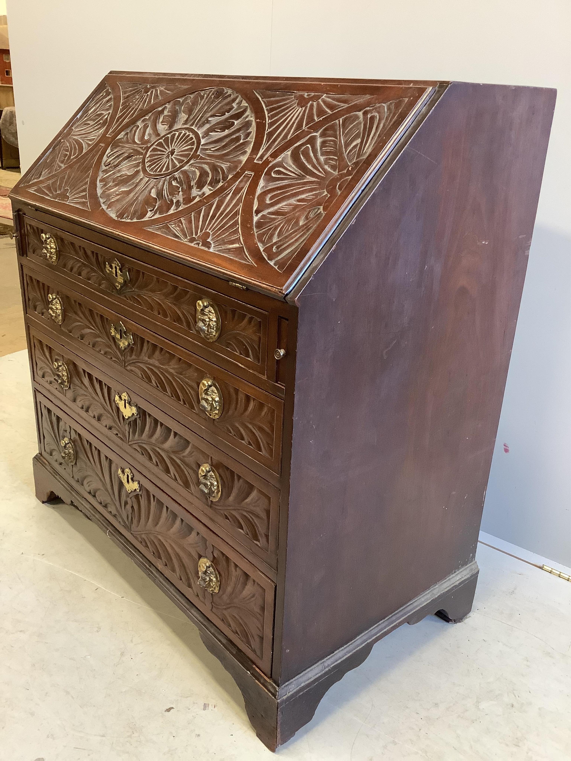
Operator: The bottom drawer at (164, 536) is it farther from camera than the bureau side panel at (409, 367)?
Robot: yes
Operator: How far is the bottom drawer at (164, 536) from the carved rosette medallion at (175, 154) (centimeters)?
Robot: 68.4 centimeters
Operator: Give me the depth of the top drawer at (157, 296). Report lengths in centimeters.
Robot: 166.8 centimeters
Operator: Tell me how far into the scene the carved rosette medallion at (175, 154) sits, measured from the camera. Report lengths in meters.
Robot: 1.752 meters
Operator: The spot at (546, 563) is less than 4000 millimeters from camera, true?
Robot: yes
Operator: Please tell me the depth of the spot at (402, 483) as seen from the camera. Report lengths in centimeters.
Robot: 168.9 centimeters
